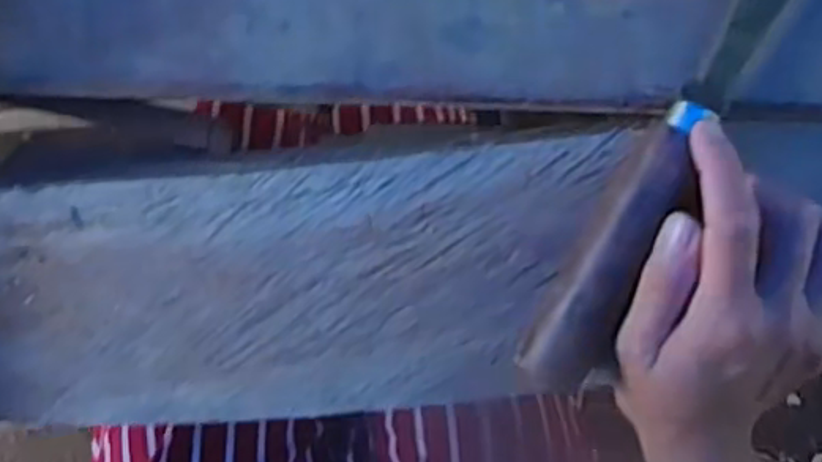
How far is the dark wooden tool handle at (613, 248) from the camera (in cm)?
39.2
